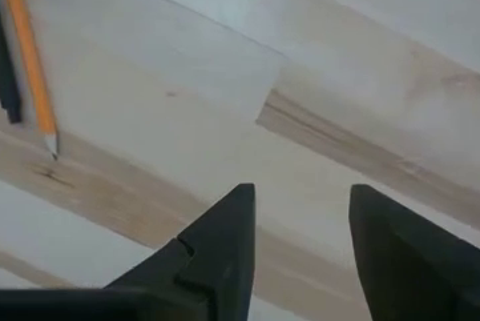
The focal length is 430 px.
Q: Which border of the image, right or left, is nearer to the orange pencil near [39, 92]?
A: Left
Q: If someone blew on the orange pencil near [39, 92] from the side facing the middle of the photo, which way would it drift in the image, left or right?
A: Left
